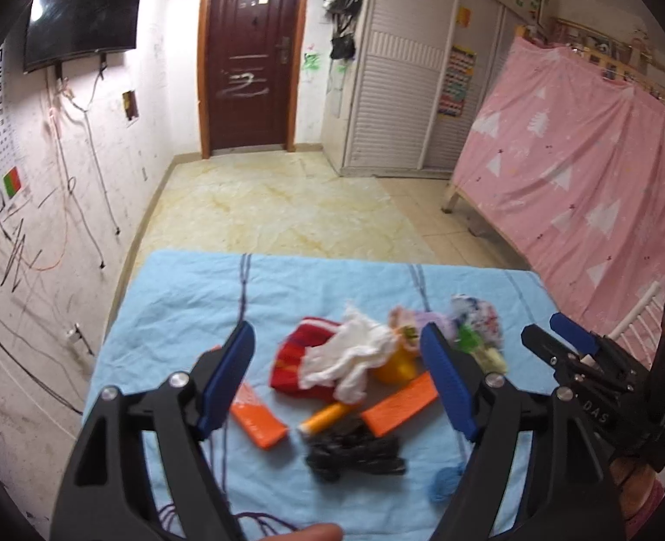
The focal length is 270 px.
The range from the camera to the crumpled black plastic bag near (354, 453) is 14.9cm.
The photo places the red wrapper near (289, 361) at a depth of 21.2cm.
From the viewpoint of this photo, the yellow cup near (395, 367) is 20.2cm away.
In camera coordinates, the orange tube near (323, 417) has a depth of 18.1cm.
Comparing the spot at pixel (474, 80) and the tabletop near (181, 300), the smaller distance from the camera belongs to the tabletop near (181, 300).
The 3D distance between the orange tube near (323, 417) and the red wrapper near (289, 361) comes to 5.5cm.
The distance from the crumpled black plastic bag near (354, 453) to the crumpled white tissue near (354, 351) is 7.6cm.
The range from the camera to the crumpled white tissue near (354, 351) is 19.0cm.
